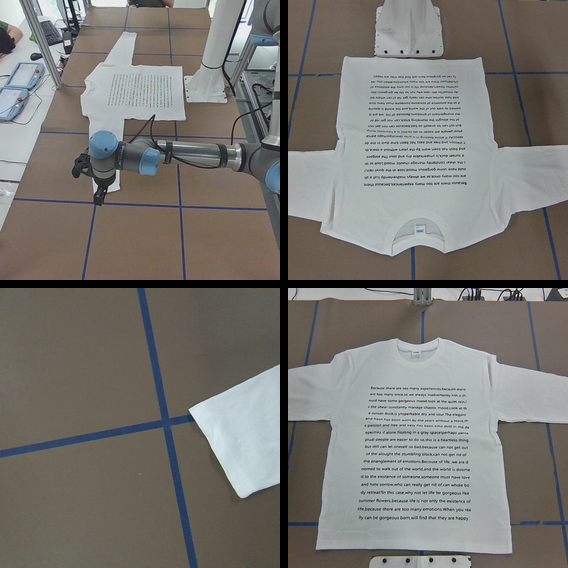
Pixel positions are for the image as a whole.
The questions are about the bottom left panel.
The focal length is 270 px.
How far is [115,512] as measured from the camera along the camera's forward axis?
0.352 m

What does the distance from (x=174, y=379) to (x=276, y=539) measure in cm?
23.8

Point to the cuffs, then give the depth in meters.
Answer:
[261, 446], 0.351 meters

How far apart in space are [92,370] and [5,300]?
16.2cm

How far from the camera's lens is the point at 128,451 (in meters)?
0.356

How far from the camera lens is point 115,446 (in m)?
0.356

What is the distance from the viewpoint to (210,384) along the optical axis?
0.358 metres

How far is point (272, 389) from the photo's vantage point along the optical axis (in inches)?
13.99

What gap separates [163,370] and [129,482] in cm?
15.3

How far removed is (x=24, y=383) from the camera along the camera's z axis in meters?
0.364

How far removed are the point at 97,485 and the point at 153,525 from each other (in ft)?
0.289

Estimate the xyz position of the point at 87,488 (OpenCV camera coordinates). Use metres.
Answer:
(-0.070, 0.081, 0.354)

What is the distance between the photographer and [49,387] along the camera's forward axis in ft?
1.190

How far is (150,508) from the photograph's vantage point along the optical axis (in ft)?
1.151

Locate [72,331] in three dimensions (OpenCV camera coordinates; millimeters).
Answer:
(-92, -132, 366)
